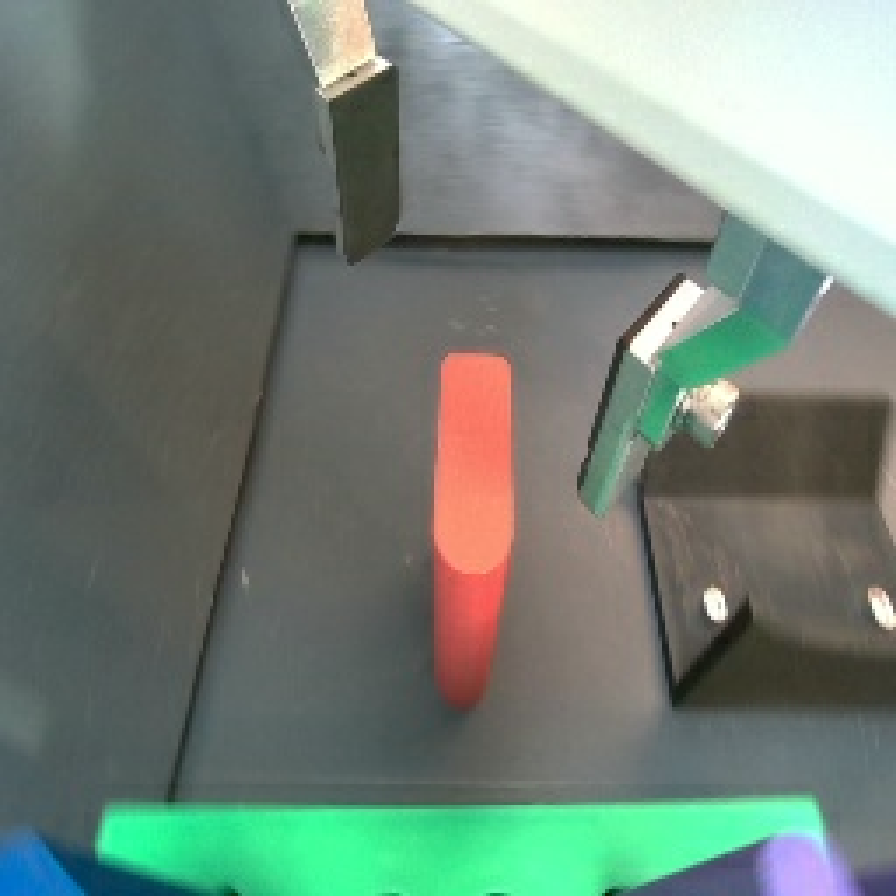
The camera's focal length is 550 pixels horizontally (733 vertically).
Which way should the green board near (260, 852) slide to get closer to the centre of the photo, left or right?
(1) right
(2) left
(1)
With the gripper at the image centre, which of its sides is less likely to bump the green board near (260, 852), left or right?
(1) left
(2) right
(2)
